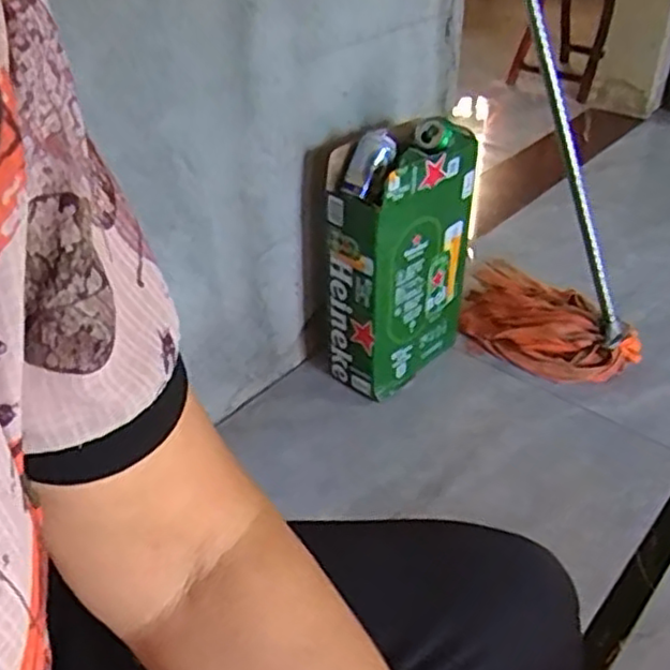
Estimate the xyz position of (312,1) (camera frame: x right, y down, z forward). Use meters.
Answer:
(-0.034, -0.506, 1.096)

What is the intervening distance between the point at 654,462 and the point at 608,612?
1.057 ft

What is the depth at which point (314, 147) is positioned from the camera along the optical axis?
4.073ft

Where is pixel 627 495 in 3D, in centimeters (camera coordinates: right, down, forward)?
(47.9, 26.3, 118.3)

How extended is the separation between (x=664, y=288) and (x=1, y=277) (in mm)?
1697

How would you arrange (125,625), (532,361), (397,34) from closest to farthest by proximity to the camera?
(125,625)
(397,34)
(532,361)

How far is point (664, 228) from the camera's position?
1894 millimetres

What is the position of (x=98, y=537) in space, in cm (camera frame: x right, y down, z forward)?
(-9.6, 8.2, 29.2)

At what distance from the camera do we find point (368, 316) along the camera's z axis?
1.286 meters

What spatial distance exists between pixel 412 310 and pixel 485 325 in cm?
25.1

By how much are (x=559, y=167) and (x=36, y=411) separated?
2107mm

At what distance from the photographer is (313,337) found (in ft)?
4.671

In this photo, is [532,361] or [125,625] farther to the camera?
[532,361]

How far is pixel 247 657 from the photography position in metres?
0.313

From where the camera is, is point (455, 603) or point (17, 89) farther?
point (455, 603)

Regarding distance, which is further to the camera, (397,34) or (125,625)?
(397,34)

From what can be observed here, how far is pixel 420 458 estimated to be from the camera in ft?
4.357

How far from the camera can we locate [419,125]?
1235mm

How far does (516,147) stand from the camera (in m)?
2.607

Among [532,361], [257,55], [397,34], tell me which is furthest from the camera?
[532,361]

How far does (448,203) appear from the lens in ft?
4.187

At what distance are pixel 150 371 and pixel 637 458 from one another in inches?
46.42

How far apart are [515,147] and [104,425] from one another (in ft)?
8.443
